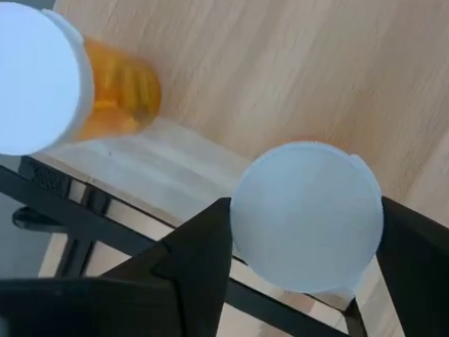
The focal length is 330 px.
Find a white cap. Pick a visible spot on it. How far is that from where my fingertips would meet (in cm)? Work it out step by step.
Where the fingertips would meet: at (301, 213), depth ≈ 11.0 cm
White cap: at (15, 70), depth ≈ 9.2 cm
Forward = object depth - fingertip depth = 9.2 - 11.0 = -1.8 cm
Right of the fingertips ≈ -8.2 cm
Down from the fingertips ≈ -4.3 cm
Distance = √(forward² + right² + down²) = √((-1.8)² + (-8.2)² + (-4.3)²) = 9.4 cm
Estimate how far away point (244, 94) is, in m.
0.154
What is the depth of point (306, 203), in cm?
9.1
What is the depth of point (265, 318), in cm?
13.5
